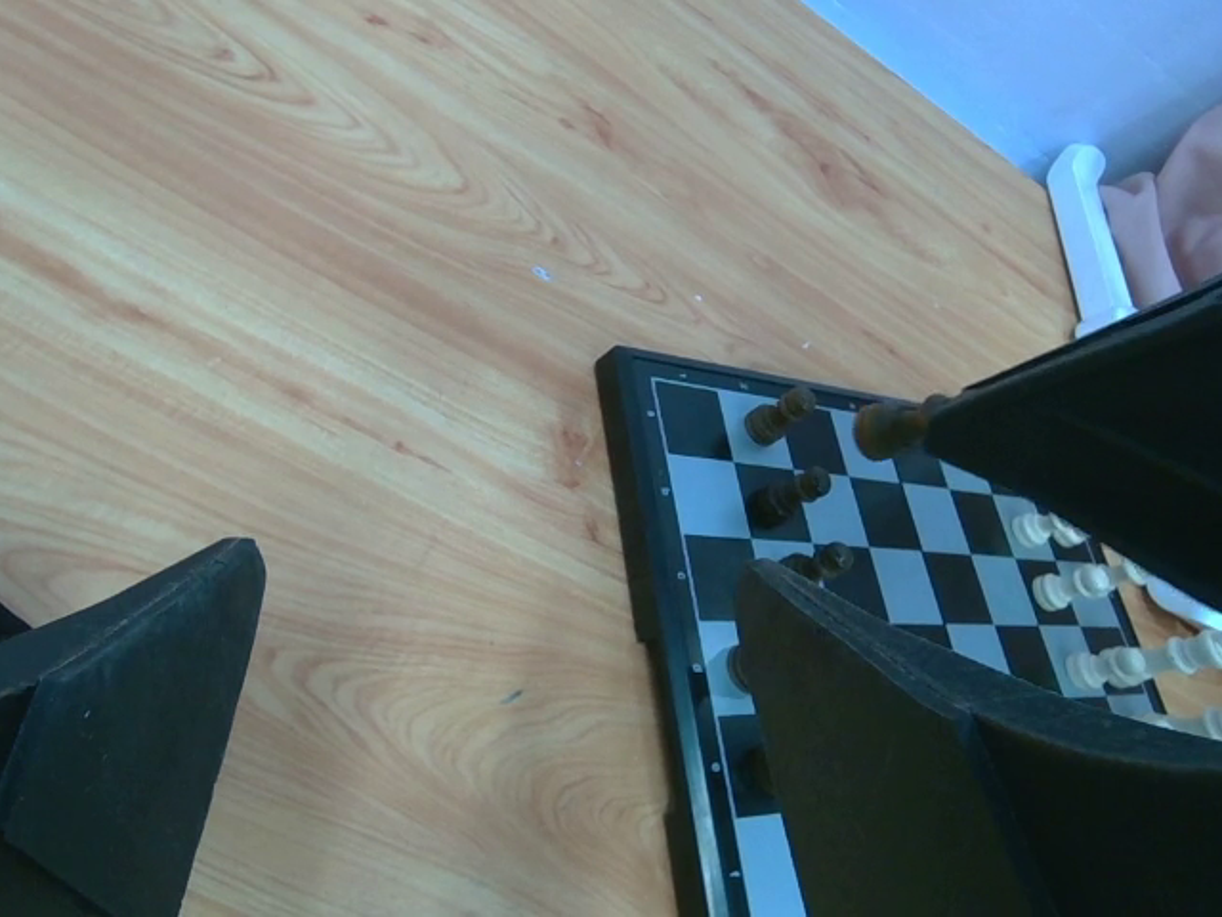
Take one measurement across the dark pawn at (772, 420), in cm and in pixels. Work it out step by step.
Real span ~ 2.8 cm
Edges: (751, 435), (811, 394)
Span in the image = sqrt((811 - 751)**2 + (435 - 394)**2) = 73 px
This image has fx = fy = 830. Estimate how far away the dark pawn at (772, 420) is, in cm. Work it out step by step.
Distance = focal length * real span / span in the image = 830 * 2.8 / 73 = 31.8 cm
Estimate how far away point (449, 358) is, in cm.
30.2
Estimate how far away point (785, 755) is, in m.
0.120
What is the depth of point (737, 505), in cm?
31.2
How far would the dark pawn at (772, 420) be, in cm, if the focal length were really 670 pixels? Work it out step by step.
Distance = focal length * real span / span in the image = 670 * 2.8 / 73 = 25.7 cm
